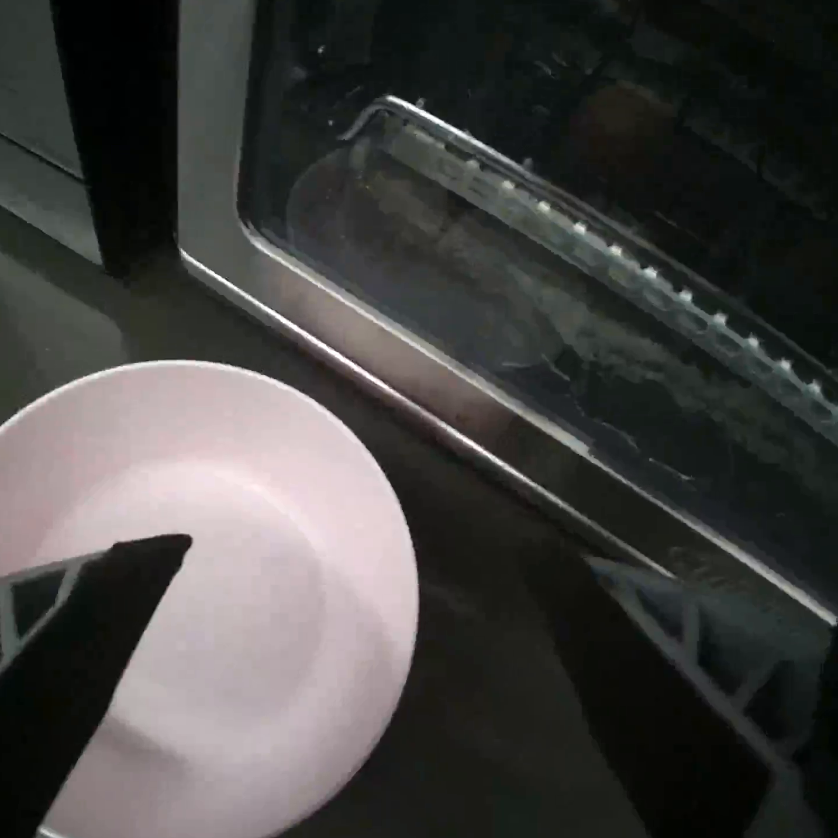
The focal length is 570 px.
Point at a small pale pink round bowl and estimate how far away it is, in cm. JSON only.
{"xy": [263, 679], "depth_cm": 16.1}
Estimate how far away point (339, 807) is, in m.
0.153
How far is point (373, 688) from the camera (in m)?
0.138
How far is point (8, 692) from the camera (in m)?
0.067
